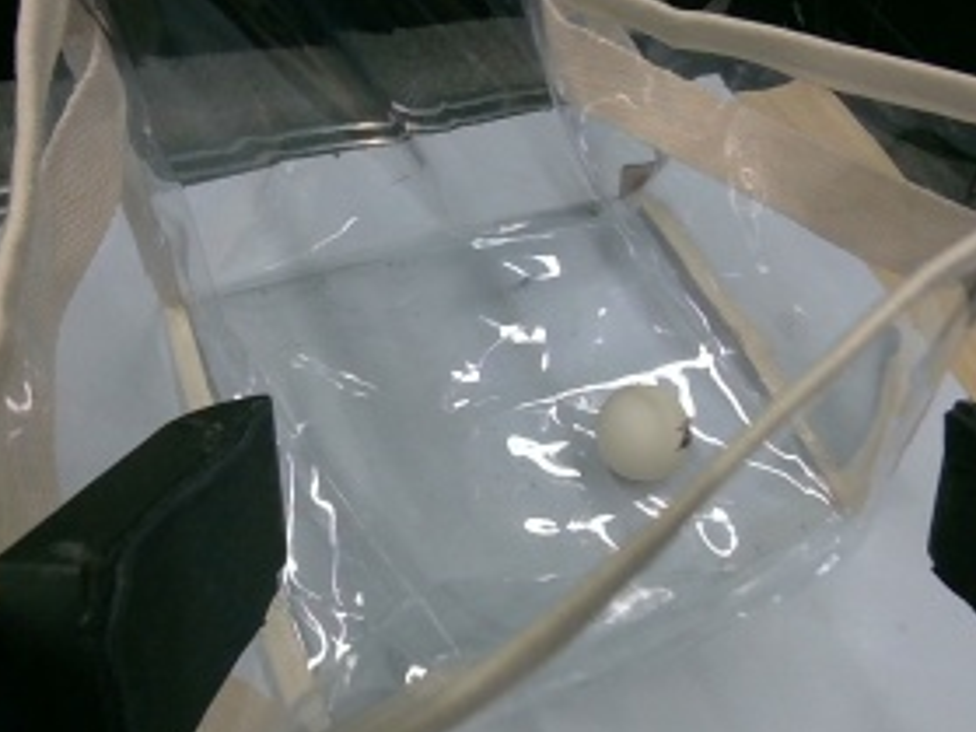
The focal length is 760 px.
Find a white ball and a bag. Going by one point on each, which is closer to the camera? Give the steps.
White ball: at (641, 415), depth ≈ 32.9 cm
Bag: at (435, 229), depth ≈ 37.9 cm
Compare the depths: 32.9 < 37.9
Closer: white ball
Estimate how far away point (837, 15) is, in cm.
132.3
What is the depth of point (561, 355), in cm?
35.6
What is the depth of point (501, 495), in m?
0.316
